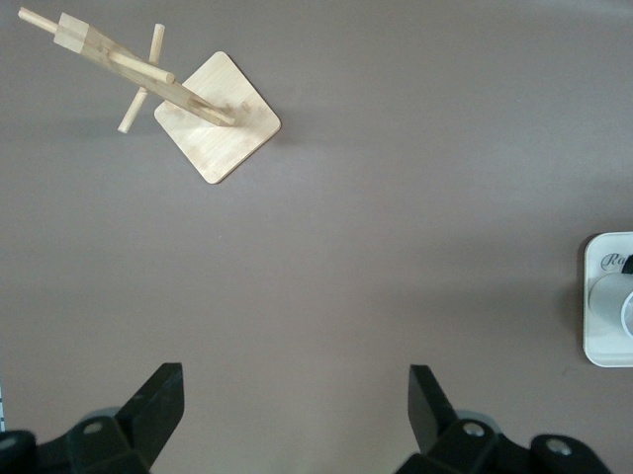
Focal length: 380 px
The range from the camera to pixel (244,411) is 27 in.
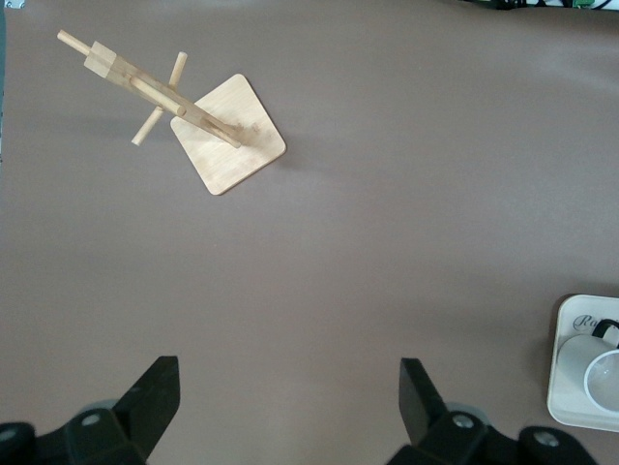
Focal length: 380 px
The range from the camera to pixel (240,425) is 28 in.
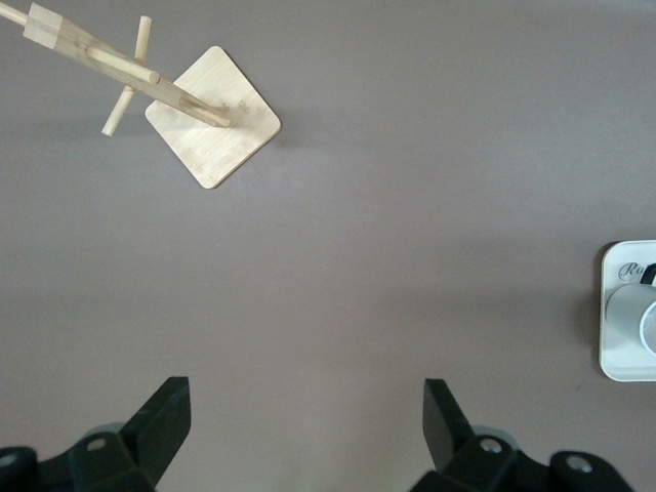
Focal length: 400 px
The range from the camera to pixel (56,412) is 28 in.
